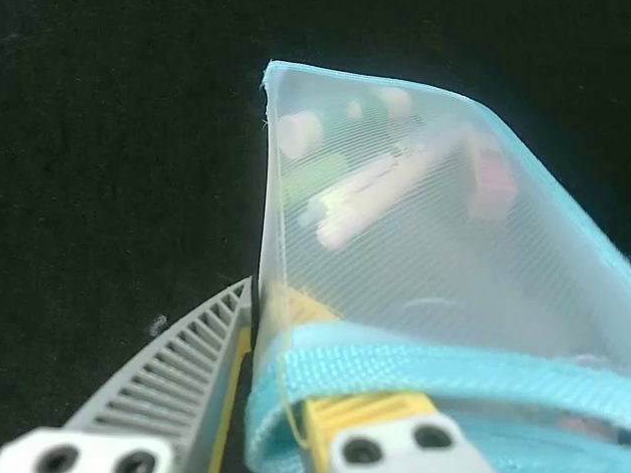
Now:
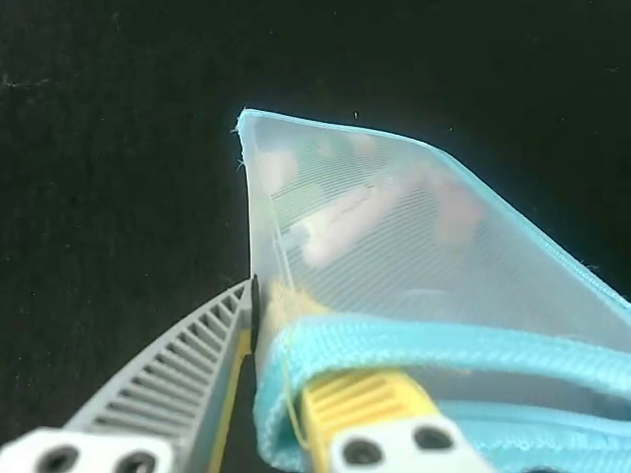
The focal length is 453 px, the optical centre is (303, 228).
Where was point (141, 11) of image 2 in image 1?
out of view
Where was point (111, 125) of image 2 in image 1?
[86, 83]
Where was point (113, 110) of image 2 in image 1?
[88, 66]
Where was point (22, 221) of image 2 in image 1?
out of view
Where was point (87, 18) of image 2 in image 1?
out of view
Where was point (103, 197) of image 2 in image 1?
[78, 163]
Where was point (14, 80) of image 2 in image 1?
out of view
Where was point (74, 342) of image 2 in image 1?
[49, 322]
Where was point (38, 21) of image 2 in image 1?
out of view
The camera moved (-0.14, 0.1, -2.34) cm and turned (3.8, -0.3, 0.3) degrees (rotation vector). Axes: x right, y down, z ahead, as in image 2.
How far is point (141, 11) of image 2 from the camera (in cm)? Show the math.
Same point in image 1: out of view, so can't triangulate
Depth by eye ≈ 31.2 cm
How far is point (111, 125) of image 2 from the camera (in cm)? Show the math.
Same point in image 1: (86, 83)
Lens distortion: small
Corrected for the turn = (86, 83) rotated by (-3.8, 0.3, -0.3) degrees = (92, 117)
Shift in x = 92 − 111 = -19 px
Pixels from centre = 92 − 303 = -211 px
Depth = (focal length × move right − pixels from centre × move ahead) / shift = (453 × (-0.14) − (-211) × (-2.34)) / (-19) = (-63.42 − 493.74) / (-19) = -557.16 / (-19) = 29.3 cm
